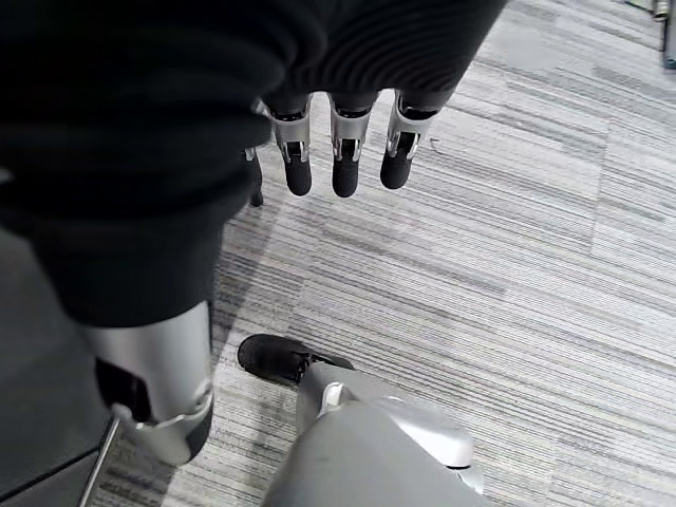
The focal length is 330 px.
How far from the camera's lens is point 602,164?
1.970 feet

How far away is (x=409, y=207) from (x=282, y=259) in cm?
23.6

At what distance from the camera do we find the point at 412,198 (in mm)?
576

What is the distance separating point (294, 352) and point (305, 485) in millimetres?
339

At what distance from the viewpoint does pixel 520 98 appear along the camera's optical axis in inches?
24.66

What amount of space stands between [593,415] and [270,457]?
1.625 ft

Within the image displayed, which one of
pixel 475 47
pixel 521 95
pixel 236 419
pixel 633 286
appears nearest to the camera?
pixel 475 47

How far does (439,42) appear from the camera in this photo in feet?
0.249

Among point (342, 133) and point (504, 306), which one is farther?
point (504, 306)

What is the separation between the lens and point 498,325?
531 mm

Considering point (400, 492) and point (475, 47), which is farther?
point (400, 492)

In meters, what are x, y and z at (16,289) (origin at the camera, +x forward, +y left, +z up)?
(0.159, 0.146, -0.010)

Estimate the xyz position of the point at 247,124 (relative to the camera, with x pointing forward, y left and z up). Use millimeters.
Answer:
(65, 14, 28)

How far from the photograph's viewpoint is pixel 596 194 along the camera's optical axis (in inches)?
23.09

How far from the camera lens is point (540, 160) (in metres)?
0.599

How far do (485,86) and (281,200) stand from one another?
45.1 centimetres

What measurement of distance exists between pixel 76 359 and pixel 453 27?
0.259 meters

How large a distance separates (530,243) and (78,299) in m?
0.646

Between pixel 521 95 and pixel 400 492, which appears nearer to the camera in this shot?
pixel 400 492

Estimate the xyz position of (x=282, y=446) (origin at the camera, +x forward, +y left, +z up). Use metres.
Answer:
(0.480, 0.054, -0.257)

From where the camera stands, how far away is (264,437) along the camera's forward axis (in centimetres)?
48.3

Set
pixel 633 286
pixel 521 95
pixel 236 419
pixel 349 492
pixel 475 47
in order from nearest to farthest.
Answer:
pixel 475 47, pixel 349 492, pixel 236 419, pixel 633 286, pixel 521 95

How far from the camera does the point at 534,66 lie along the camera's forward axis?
64.4 cm
